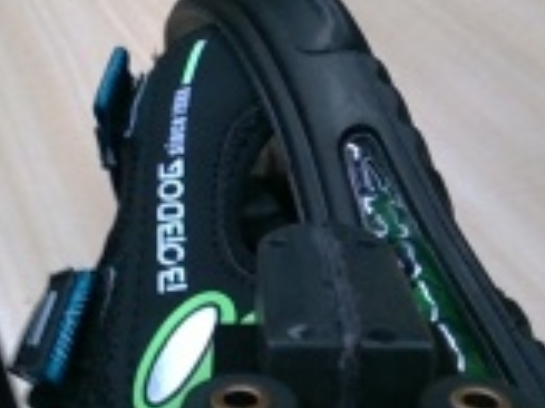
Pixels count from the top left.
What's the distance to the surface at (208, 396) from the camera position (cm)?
7.1 cm.
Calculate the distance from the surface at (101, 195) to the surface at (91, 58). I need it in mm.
74 mm.
